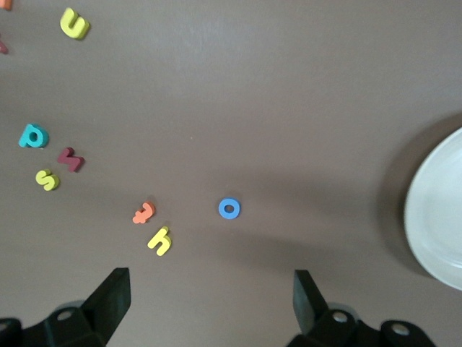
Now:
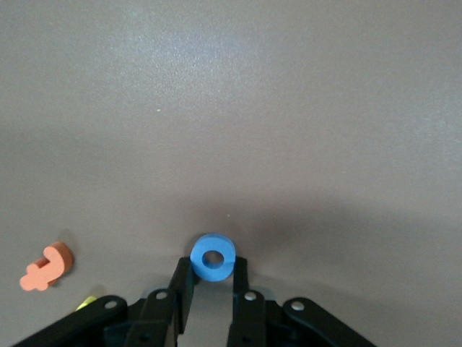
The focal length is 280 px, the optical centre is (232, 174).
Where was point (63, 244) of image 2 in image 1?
[150, 201]
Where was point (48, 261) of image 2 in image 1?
[145, 209]
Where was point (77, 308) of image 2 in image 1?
[157, 232]
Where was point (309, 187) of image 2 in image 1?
[265, 171]
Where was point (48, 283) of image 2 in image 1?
[145, 219]
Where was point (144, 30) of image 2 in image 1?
[182, 100]
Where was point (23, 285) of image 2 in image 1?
[134, 221]
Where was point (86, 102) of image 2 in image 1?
[157, 135]
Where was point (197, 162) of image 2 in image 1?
[211, 161]
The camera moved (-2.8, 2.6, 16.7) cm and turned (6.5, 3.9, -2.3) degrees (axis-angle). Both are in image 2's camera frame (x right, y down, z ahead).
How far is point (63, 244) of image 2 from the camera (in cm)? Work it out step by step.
In image 1: (150, 201)
Lens distortion: small
Without the rotation = (150, 201) rotated by (-6.5, -3.9, 2.3) degrees = (125, 231)
Parallax in x = 125 - 63 = 62 px
Pixels from centre = 125 - 232 = -107 px
Depth = (focal length * move right - pixels from centre * move ahead) / parallax = (280 * (-2.8) - (-107) * 16.7) / 62 = (-784 - (-1786.9)) / 62 = 1002.9 / 62 = 16.2 cm
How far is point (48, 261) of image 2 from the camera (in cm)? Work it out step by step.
In image 1: (145, 209)
Lens distortion: small
Without the rotation = (145, 209) rotated by (-6.5, -3.9, 2.3) degrees = (119, 239)
Parallax in x = 119 - 48 = 71 px
Pixels from centre = 119 - 232 = -113 px
Depth = (focal length * move right - pixels from centre * move ahead) / parallax = (280 * (-2.8) - (-113) * 16.7) / 71 = (-784 - (-1887.1)) / 71 = 1103.1 / 71 = 15.5 cm
